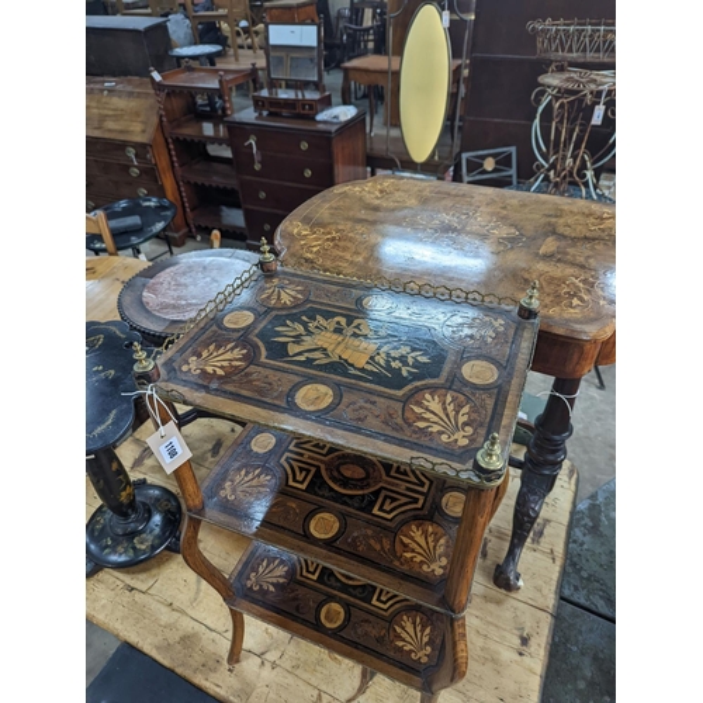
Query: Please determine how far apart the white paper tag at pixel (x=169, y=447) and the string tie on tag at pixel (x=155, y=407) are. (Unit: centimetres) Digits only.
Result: 6.5
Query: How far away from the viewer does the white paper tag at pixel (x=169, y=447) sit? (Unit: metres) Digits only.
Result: 0.918
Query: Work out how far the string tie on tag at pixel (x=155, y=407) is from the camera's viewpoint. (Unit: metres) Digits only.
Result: 0.906
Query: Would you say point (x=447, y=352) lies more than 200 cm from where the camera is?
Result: no
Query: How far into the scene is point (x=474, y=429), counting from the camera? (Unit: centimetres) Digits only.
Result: 83.6
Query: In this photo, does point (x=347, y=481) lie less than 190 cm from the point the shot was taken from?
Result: yes
